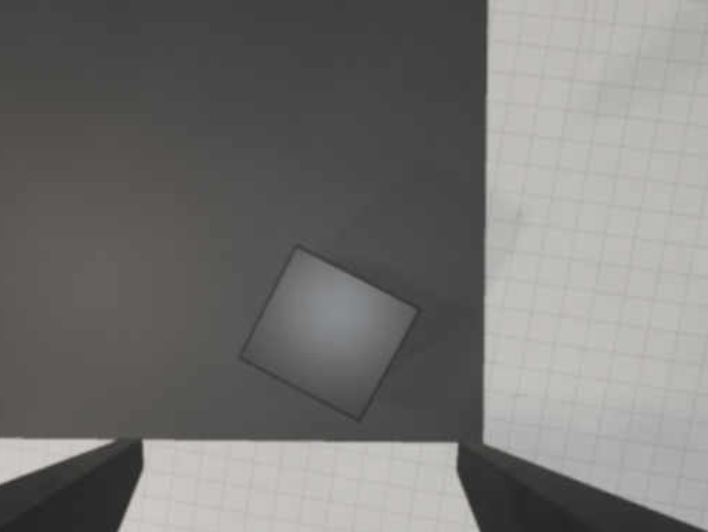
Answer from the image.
Question: How much should the hand move in the plane at right angles to the fingers to point right at the block, in cm? Round it.
Answer: right by 1 and up by 1

Question: How much do I need to move up or down, in my own frame, to center the gripper on point x=398, y=94, in cm? Round it.
Answer: up by 11

Question: Need the left-right offset of point x=398, y=94 wrt the fingertips. I need it in cm. Round it.
Answer: right by 5

Question: Give me the depth of the block. I need it in cm. Round it.
Answer: 22

